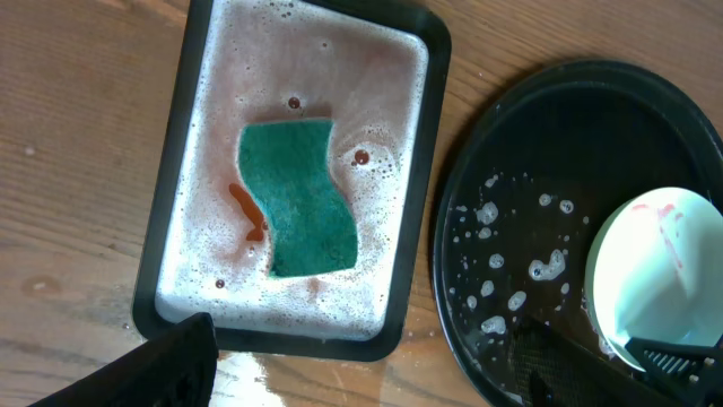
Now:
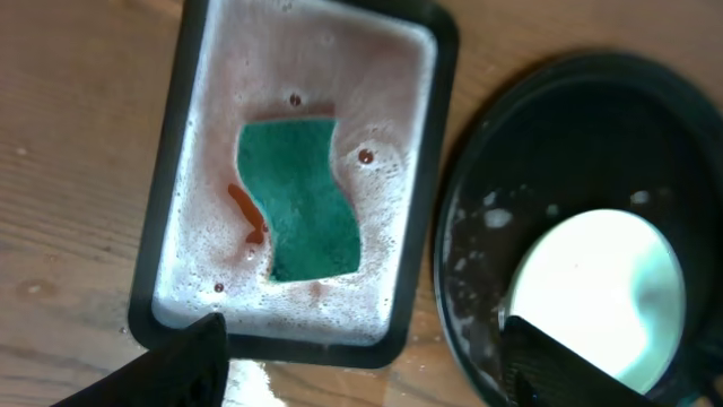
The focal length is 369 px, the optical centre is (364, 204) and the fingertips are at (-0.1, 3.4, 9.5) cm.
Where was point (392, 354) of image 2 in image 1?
[387, 349]
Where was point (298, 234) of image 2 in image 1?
[296, 231]
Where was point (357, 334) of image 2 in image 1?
[354, 329]
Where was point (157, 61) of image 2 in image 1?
[162, 65]
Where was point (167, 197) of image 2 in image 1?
[171, 196]
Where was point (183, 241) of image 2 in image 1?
[185, 238]
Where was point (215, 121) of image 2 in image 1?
[217, 122]
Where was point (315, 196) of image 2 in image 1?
[313, 194]
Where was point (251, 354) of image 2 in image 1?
[250, 348]
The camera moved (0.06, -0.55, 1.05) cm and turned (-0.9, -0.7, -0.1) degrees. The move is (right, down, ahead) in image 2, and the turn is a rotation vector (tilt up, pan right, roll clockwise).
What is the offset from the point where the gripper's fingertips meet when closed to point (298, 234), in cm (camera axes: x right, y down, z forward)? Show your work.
Same point in image 1: (296, 231)
Lens distortion: small
Corrected for the turn = (296, 231) rotated by (0.9, 0.7, 0.1) degrees = (301, 225)
Disparity in y = 225 - 234 = -9 px, too small to triangulate
Depth ≈ 25.9 cm
Right of the camera = (x - centre x) · depth / focal length = (298 - 364) · 25.9 / 369 = -4.6 cm
Down from the camera = (y - centre y) · depth / focal length = (234 - 204) · 25.9 / 369 = 2.1 cm
Offset = (right, down, depth) - fingertips = (-4.6, 2.1, 25.9) - (-0.1, 3.4, 9.5) = (-4.5, -1.3, 16.4) cm
Would closing now pinch that exact spot? no
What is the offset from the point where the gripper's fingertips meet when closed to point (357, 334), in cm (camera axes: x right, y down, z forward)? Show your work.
Same point in image 1: (354, 329)
Lens distortion: small
Corrected for the turn = (354, 329) rotated by (0.9, 0.7, 0.1) degrees = (358, 323)
Disparity in y = 323 - 334 = -11 px
Pixels from centre = 323 - 204 = 119 px
Depth = (focal length · move down - pixels from centre · move ahead) / disparity = (369 · (-0.55) - 119 · 1.05) / (-11) = (-202.95 - 124.95) / (-11) = -327.9 / (-11) = 29.8 cm
Right of the camera = (x - centre x) · depth / focal length = (357 - 364) · 29.8 / 369 = -0.6 cm
Down from the camera = (y - centre y) · depth / focal length = (334 - 204) · 29.8 / 369 = 10.5 cm
Offset = (right, down, depth) - fingertips = (-0.6, 10.5, 29.8) - (-0.1, 3.4, 9.5) = (-0.5, 7.1, 20.3) cm
Would closing now pinch that exact spot? no
